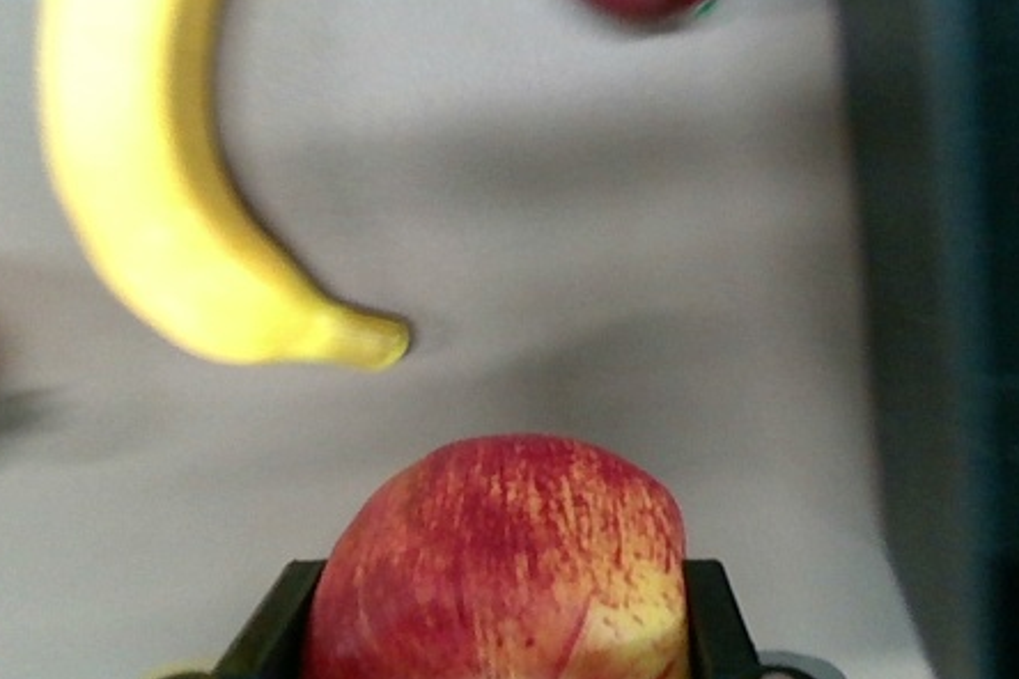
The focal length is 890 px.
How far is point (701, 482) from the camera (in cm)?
30.0
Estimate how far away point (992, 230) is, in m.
0.270
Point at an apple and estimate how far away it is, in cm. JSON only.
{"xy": [501, 611], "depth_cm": 13.2}
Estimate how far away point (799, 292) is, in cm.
27.8
